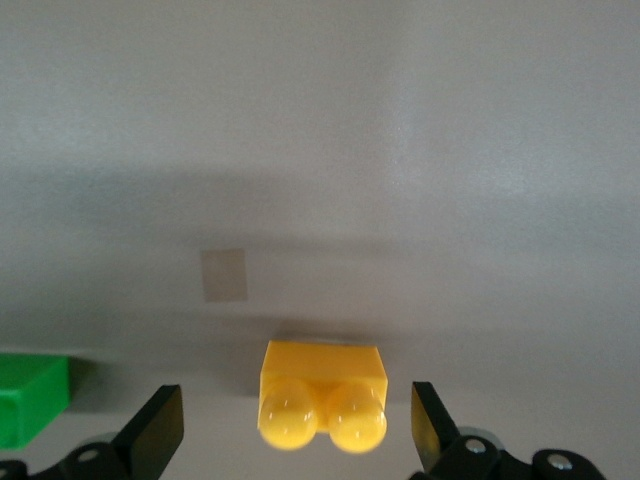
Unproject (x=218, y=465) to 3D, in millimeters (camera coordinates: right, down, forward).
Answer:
(-64, 135, 234)

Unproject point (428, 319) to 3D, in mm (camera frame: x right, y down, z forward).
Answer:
(61, 44, 224)

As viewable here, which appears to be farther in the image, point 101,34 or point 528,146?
point 528,146

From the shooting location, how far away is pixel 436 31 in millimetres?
196

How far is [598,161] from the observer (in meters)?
0.21

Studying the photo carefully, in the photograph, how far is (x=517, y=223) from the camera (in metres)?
0.22

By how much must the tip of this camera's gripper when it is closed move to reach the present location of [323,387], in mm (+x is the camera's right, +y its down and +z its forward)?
(11, 8, 26)

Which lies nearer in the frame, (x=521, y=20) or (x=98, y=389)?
(x=521, y=20)

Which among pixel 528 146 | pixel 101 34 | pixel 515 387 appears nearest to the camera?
pixel 101 34

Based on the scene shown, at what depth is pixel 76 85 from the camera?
0.19 m

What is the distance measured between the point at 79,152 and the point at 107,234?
0.04 meters

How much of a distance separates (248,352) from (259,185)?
95mm

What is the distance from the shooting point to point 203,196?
205mm

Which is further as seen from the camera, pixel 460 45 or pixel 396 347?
pixel 396 347

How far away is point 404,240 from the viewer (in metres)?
0.21

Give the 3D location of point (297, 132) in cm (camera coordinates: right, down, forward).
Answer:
(-1.3, -5.8, 20.1)

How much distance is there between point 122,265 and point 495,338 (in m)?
0.22

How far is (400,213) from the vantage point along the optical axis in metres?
0.21

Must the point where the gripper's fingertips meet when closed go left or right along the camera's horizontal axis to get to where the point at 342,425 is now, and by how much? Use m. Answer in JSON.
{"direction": "right", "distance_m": 0.019}

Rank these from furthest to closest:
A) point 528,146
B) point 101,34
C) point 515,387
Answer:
1. point 515,387
2. point 528,146
3. point 101,34

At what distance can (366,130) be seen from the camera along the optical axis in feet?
0.67

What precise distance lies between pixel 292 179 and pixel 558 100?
0.487ft

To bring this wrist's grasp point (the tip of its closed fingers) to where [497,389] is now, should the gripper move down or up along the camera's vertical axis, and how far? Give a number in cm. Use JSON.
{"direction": "down", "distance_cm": 2.6}

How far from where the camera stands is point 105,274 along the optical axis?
0.689 ft

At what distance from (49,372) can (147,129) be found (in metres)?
0.14

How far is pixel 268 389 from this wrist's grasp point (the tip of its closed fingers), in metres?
0.03

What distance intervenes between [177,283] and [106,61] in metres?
0.12
